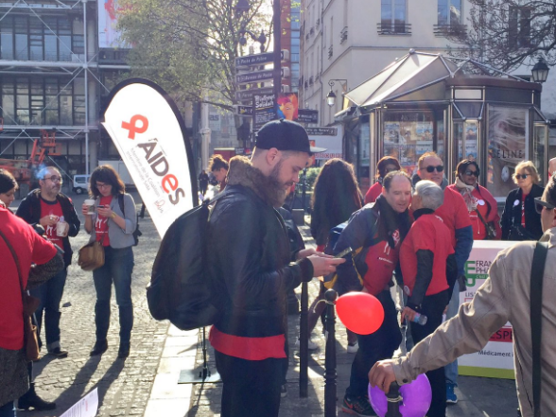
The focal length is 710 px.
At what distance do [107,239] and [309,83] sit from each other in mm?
42335

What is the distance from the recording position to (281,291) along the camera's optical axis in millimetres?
3000

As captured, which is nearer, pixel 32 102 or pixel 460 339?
pixel 460 339

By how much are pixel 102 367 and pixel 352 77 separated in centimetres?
2774

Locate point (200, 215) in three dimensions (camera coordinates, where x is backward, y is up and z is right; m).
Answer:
(-3.05, -0.03, -0.33)

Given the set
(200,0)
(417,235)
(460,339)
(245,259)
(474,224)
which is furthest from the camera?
(200,0)

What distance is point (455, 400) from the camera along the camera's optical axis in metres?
5.44

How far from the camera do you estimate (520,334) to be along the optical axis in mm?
2307

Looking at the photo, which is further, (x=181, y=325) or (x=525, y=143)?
(x=525, y=143)

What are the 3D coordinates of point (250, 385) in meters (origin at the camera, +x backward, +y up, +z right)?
(-3.01, -0.74, -0.12)

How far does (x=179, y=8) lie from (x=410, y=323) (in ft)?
84.7

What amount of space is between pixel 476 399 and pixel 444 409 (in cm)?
74

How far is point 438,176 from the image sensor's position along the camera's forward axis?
636 cm

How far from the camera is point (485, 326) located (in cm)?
234

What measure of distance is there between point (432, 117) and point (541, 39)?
10.0ft

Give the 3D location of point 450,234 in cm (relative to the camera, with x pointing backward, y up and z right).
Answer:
(-505, -18, 123)

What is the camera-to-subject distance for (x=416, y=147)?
52.0ft

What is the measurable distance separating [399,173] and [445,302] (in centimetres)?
97

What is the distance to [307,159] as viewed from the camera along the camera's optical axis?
324cm

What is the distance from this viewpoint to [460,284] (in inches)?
226

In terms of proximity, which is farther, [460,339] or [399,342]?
[399,342]

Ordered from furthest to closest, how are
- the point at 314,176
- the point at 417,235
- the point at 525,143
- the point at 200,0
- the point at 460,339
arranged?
1. the point at 200,0
2. the point at 314,176
3. the point at 525,143
4. the point at 417,235
5. the point at 460,339

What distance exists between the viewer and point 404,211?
5.07 m
